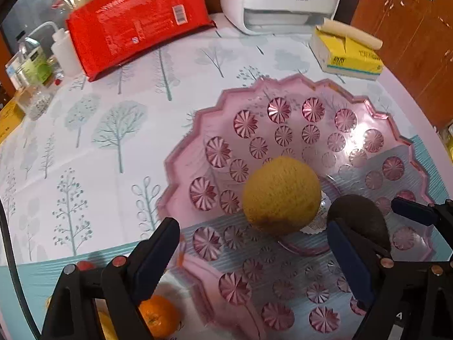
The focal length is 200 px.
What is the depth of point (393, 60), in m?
1.27
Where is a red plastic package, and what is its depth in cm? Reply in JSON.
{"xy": [135, 27], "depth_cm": 25.6}
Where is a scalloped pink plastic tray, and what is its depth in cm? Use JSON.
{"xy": [317, 128], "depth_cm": 22.7}
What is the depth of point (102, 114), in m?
0.25
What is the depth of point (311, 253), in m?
0.19
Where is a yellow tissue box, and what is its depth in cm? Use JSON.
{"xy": [348, 56], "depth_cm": 28.9}
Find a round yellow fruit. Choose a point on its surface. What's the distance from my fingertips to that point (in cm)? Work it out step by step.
Where the fingertips would meet: at (250, 218), depth ≈ 13.1 cm
Round yellow fruit: at (282, 195), depth ≈ 14.4 cm
Ahead = object depth − fingertip depth = 14.4 − 13.1 = 1.3 cm
Right of the fingertips ≈ 2.3 cm
Down from the fingertips ≈ -1.4 cm
Total distance = √(ahead² + right² + down²) = √(1.3² + 2.3² + (-1.4)²) = 3.0 cm
